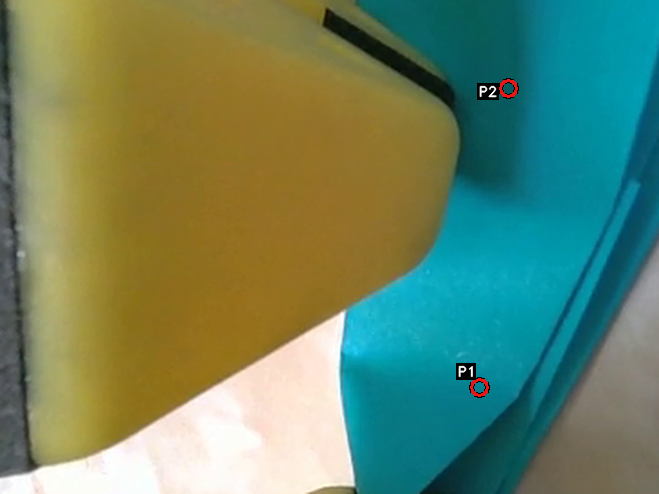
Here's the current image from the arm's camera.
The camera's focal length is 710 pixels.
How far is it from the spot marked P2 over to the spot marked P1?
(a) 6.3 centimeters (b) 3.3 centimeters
(b) 3.3 centimeters
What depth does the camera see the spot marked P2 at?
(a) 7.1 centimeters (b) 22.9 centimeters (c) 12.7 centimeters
(a) 7.1 centimeters
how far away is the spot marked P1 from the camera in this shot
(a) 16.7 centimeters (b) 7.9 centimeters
(b) 7.9 centimeters
